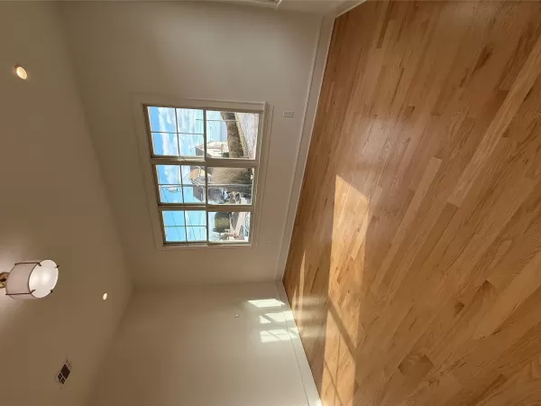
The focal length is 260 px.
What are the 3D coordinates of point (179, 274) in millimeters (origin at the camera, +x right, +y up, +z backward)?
(-1302, -1027, -3779)

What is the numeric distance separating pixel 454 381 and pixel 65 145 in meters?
2.79

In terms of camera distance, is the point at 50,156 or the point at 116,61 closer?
the point at 50,156

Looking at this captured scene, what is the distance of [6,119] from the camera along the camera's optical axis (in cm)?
144

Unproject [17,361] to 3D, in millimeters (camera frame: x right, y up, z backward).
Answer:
(-1477, -923, -1521)

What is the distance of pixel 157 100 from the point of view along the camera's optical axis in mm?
2425

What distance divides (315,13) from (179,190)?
224 cm

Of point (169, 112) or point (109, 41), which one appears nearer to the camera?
point (109, 41)

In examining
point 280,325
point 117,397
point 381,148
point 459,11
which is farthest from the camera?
point 280,325

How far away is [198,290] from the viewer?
12.8ft

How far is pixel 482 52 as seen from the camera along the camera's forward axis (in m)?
1.01

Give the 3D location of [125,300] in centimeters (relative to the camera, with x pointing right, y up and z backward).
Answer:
(-190, -128, -345)

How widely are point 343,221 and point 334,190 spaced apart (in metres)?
0.32

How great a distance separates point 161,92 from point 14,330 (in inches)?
79.2

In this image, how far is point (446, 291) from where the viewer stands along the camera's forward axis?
1182mm

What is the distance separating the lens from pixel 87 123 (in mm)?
2385

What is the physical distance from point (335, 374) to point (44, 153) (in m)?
2.76

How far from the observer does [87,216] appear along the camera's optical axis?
2.37m

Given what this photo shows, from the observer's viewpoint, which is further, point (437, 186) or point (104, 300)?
point (104, 300)

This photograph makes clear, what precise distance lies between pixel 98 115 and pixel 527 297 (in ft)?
10.0

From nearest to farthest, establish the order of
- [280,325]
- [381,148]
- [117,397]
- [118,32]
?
1. [381,148]
2. [118,32]
3. [117,397]
4. [280,325]

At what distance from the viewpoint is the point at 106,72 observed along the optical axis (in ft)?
7.27

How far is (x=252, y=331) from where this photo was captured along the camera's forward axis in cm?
332
